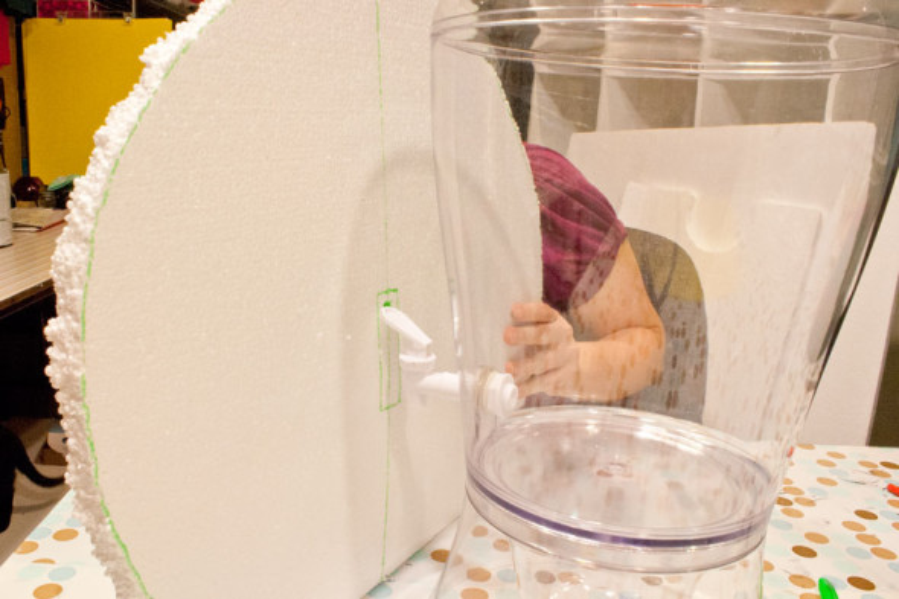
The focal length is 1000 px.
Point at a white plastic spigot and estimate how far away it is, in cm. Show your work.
Position in the image: (442, 381)
Endpoints: (381, 319), (512, 410)
Apparent size = √((512 − 381)² + (410 − 319)²) = 160 px
Physical size ≈ 11.1 cm
Distance = focal length × physical size ÷ apparent size = 1000 × 11.1 ÷ 160 = 69.4 cm
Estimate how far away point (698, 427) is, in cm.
68.5
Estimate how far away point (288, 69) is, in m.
0.587
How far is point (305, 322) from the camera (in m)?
0.627
